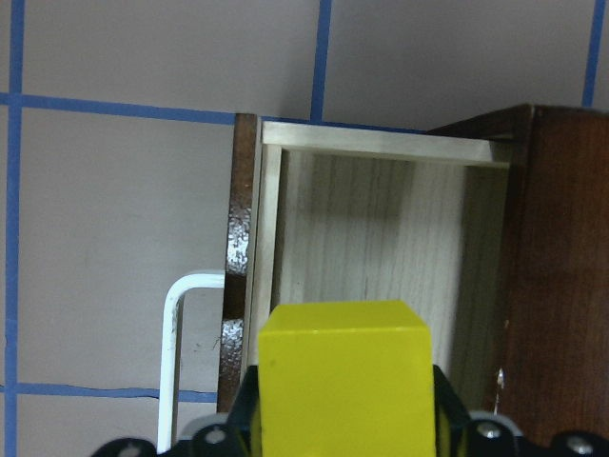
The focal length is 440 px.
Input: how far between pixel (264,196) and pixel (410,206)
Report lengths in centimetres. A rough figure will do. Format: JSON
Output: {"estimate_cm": 8}
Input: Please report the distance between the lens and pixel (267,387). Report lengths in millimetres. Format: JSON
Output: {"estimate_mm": 127}
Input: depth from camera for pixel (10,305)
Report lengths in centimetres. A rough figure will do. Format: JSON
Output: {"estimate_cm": 37}
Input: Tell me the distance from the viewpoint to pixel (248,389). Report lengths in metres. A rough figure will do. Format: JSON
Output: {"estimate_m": 0.14}
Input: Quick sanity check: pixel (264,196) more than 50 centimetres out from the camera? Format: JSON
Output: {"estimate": false}
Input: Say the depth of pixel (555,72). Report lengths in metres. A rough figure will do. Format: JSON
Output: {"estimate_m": 0.38}
